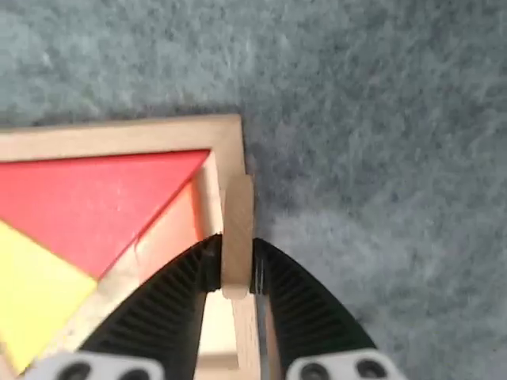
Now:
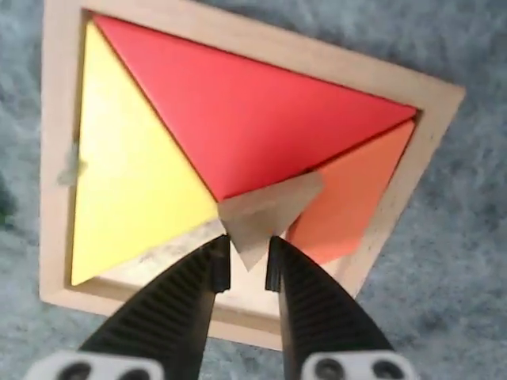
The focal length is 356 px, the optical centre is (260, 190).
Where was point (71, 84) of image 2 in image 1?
out of view
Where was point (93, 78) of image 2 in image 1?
out of view
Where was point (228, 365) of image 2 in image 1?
out of view
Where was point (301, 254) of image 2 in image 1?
on the gripper
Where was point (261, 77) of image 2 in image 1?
[70, 169]
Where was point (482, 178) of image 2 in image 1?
[320, 177]
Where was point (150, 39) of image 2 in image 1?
out of view
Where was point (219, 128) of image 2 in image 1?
[60, 220]
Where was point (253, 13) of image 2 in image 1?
[52, 120]
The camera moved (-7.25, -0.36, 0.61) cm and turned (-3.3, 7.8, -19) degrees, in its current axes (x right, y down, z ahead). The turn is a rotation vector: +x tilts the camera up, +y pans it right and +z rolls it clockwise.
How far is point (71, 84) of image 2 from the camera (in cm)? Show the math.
Same point in image 1: out of view, so can't triangulate
Depth by eye ≈ 10.6 cm
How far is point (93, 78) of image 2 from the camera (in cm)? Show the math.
Same point in image 1: out of view, so can't triangulate
Depth by eye ≈ 10.5 cm
